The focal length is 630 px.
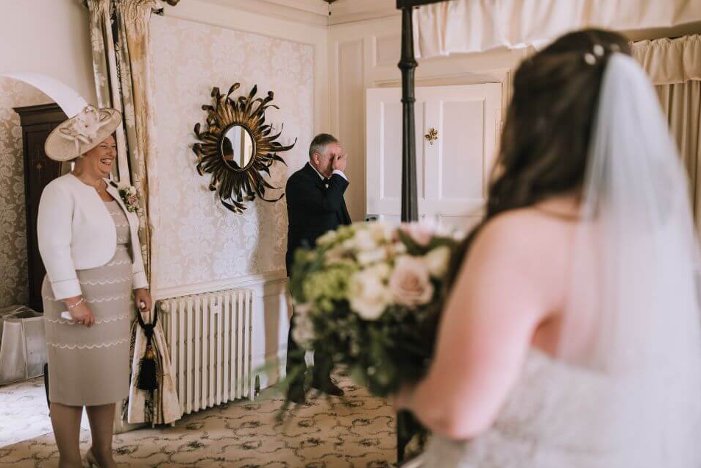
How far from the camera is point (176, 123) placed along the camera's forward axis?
395 cm

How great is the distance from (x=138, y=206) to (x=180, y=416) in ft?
4.33

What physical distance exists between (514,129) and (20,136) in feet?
17.7

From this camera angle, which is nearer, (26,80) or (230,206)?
(26,80)

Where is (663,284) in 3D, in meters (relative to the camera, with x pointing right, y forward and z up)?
(0.57, 1.15, -0.09)

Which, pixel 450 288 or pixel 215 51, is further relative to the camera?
pixel 215 51

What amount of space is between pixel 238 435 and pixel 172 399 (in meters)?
0.44

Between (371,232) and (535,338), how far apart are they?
46 cm

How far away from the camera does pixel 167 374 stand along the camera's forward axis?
12.0ft

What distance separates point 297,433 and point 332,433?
21 centimetres

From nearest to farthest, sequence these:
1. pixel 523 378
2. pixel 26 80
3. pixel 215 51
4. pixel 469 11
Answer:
pixel 523 378
pixel 469 11
pixel 26 80
pixel 215 51

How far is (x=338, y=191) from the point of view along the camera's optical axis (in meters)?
4.17

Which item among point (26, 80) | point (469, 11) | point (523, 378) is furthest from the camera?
point (26, 80)

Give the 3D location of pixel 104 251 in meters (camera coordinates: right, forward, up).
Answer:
(-1.15, 2.96, -0.08)

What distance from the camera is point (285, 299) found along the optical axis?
472 centimetres

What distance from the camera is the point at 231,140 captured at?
13.9ft

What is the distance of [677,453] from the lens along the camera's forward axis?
1.25 meters

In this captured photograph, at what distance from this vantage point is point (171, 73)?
3906mm

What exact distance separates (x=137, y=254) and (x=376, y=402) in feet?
6.21

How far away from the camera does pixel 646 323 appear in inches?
44.3

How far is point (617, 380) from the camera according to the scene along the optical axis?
44.9 inches

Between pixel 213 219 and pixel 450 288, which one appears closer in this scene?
pixel 450 288

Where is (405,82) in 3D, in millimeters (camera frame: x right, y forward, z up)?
(198, 2273, 544)
